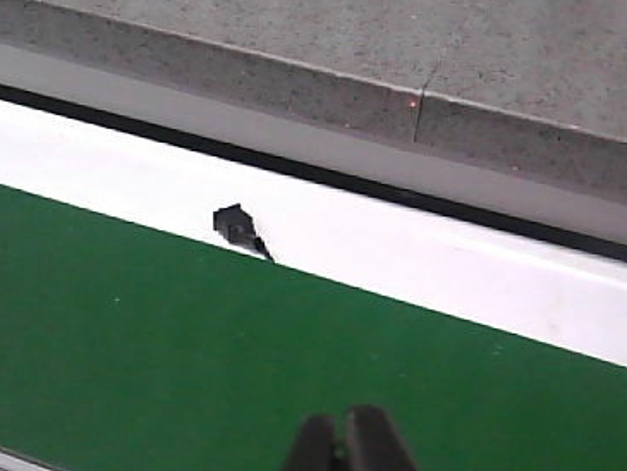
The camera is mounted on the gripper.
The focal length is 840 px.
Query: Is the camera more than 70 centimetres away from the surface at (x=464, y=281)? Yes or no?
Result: no
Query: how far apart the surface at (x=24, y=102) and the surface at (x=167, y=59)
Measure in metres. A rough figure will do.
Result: 0.15 metres
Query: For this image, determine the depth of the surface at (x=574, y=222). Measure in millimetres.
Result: 574 millimetres
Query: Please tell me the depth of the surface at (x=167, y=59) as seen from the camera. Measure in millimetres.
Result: 591 millimetres
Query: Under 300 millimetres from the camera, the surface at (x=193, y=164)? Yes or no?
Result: no
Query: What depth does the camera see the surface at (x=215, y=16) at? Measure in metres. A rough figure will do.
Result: 0.60 metres
